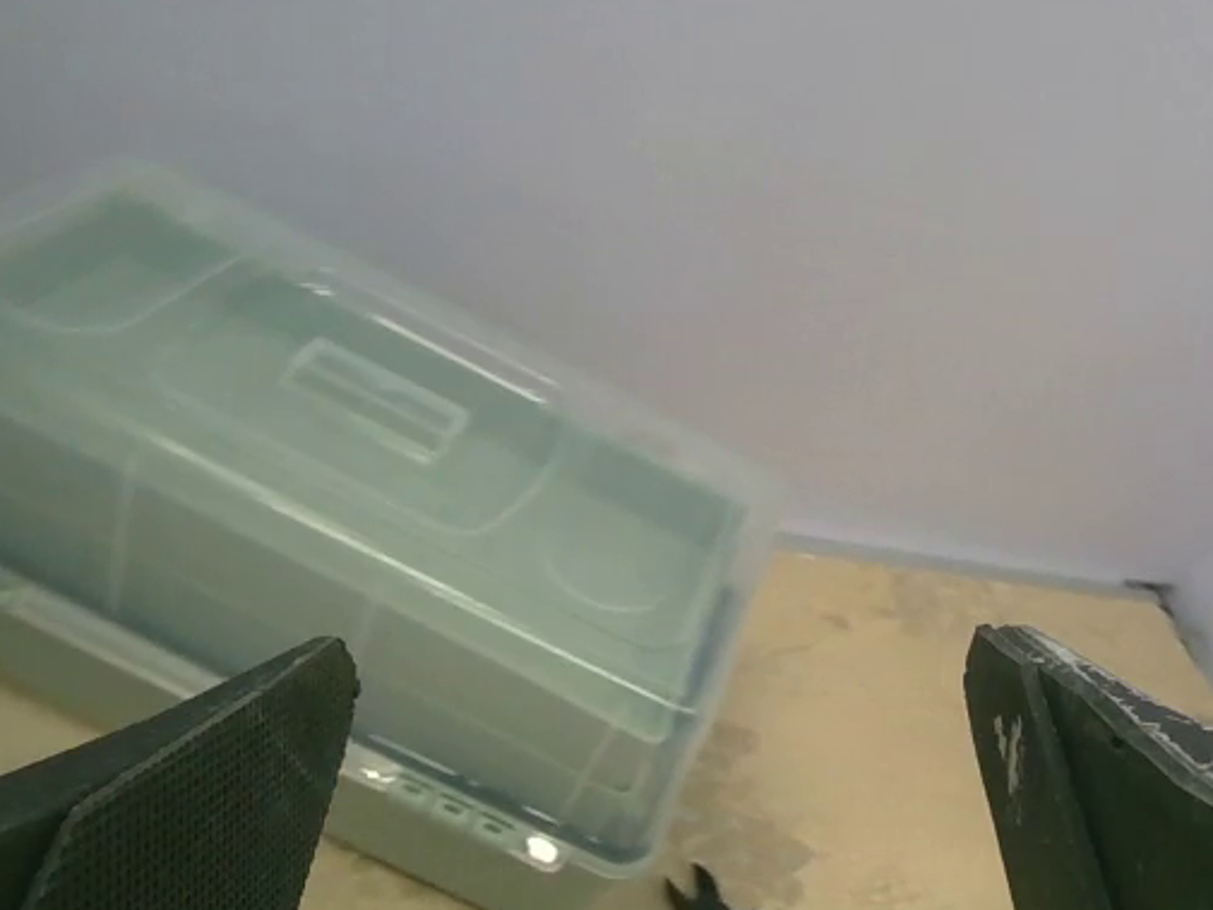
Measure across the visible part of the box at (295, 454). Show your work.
True size ≈ 21.1 cm
Endpoints: (191, 663), (384, 279)
Apparent size = √((384 − 191)² + (663 − 279)²) = 430 px
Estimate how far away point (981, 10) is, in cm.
61.2
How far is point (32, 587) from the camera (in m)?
0.446
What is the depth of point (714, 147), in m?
0.640
